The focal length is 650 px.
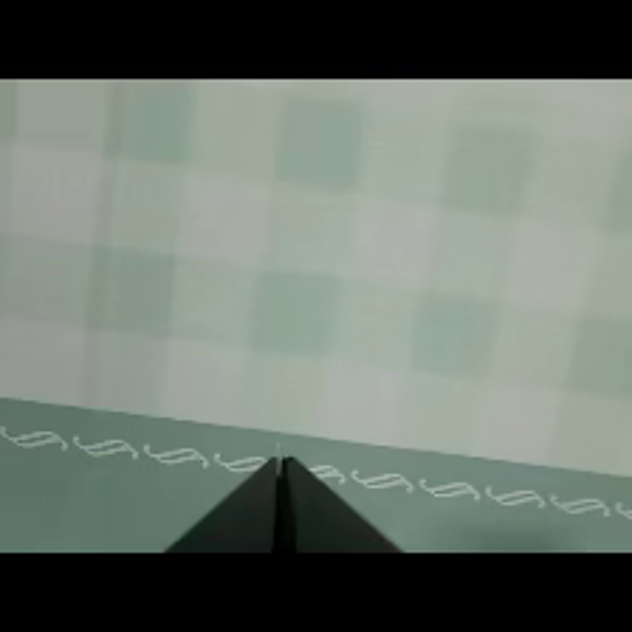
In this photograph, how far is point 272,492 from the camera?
0.543 ft

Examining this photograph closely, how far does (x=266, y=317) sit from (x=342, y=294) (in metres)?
0.040

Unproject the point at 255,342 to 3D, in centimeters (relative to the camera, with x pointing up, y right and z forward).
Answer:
(0.4, -1.0, 32.6)

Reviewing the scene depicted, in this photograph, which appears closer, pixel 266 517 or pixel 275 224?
pixel 266 517

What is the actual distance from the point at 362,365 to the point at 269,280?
65 mm

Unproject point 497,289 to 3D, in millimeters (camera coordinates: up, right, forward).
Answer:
(32, 115, 332)

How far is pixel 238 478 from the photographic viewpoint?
0.337 meters

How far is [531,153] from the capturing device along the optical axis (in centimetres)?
31.9

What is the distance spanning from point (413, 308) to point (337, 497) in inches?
7.36

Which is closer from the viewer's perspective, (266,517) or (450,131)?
(266,517)

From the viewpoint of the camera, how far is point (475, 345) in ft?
1.099

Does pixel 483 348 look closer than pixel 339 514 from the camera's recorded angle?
No

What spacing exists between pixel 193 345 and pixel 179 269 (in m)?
0.038

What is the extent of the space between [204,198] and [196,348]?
0.074 metres

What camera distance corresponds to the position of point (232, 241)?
1.044 ft

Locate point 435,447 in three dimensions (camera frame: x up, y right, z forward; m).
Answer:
(-0.051, 0.086, 0.343)

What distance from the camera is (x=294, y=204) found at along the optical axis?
31.7 cm

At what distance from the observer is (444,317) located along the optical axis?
0.331 meters

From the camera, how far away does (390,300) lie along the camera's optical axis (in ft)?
1.080

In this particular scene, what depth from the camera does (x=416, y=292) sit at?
329 millimetres

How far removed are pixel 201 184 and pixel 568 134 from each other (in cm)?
18.1
